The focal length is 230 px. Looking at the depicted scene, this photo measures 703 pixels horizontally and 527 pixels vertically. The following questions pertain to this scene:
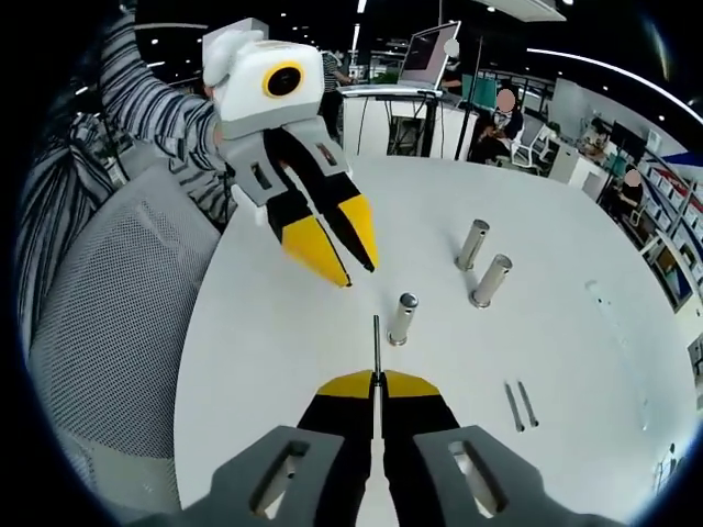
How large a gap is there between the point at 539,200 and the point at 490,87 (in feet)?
4.484

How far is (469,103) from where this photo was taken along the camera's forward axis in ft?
4.189

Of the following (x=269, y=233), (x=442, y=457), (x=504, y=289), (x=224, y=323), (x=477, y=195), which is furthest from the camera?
(x=477, y=195)

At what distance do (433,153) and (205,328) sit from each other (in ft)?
6.784

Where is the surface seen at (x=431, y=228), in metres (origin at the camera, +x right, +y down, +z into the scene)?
(0.093, -0.055, 0.319)

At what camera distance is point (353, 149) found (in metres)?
1.900

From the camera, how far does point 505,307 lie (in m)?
0.229

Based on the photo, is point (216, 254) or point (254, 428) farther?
point (216, 254)

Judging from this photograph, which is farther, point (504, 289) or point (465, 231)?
point (465, 231)

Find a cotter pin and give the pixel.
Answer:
(376,335)

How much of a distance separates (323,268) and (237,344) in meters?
0.135

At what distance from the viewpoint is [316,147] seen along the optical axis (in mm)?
149

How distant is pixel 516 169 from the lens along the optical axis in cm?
184.6

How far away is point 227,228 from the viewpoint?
0.305 m

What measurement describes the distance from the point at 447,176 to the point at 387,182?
153mm

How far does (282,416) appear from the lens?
148 mm

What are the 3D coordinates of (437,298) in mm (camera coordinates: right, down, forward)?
(76, 33, 237)

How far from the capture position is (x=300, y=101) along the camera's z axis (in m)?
0.127
